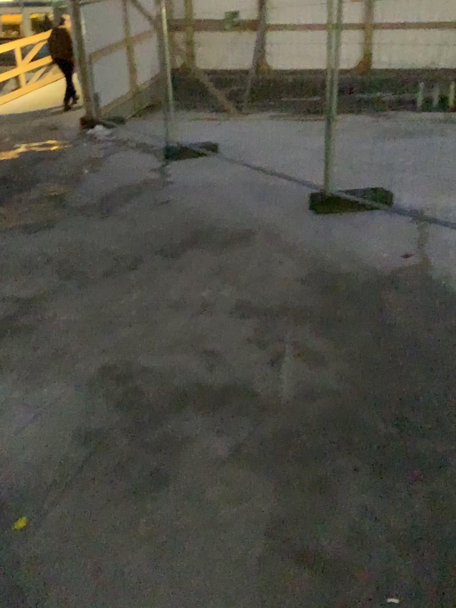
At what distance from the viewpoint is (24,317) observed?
11.0 ft

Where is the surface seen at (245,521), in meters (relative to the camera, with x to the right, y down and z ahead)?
(0.06, 0.70, 2.00)

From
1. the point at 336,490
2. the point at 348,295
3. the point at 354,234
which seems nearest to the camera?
the point at 336,490

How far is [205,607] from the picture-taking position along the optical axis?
172cm

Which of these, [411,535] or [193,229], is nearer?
[411,535]

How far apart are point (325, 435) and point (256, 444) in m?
0.28

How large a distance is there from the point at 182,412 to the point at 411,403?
3.15ft

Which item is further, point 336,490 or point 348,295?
point 348,295

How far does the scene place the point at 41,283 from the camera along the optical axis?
380cm

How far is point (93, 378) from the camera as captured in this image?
2.79 meters

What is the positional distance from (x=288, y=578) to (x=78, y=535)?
0.67 m

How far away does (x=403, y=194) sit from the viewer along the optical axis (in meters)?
4.68

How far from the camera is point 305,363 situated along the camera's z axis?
2.87 meters

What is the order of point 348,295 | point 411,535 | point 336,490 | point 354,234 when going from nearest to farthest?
point 411,535, point 336,490, point 348,295, point 354,234

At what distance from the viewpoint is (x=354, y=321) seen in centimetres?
325

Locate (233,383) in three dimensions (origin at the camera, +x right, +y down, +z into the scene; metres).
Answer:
(0.03, 0.35, 2.72)

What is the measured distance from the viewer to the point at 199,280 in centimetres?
378

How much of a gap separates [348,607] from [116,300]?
2253 millimetres

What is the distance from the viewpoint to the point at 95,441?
238cm

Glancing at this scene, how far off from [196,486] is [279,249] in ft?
7.83

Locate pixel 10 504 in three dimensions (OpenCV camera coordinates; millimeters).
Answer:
(-736, 676, 2092)

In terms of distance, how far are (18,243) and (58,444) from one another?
249 cm
